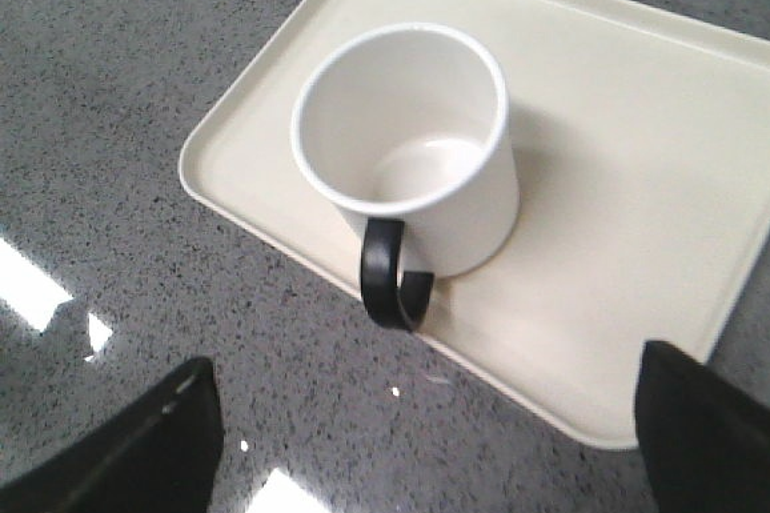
The width of the mug at (401, 135) is 7 centimeters.
The object referred to as the mug at (401, 135) is roughly 12 centimeters long.
